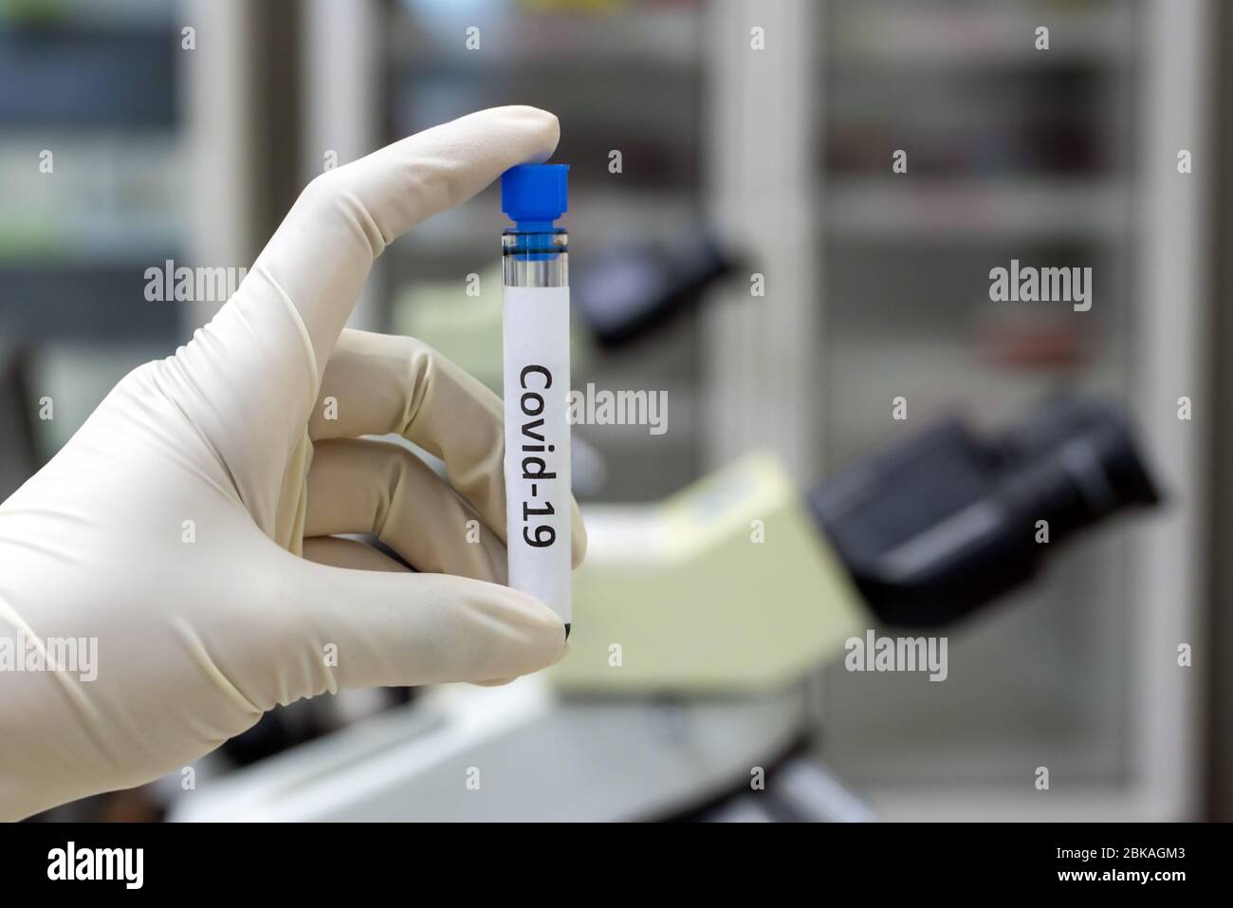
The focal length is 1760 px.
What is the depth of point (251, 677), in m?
0.387
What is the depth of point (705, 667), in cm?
48.9
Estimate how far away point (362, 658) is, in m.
0.389
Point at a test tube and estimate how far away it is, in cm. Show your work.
Position in the image: (538, 382)
Endpoints: (534, 164), (567, 634)
Apparent size = √((567 - 534)² + (634 - 164)²) = 471 px
Actual size ≈ 10.3 cm
Depth = focal length × actual size / apparent size = 1760 × 10.3 / 471 = 38.5 cm
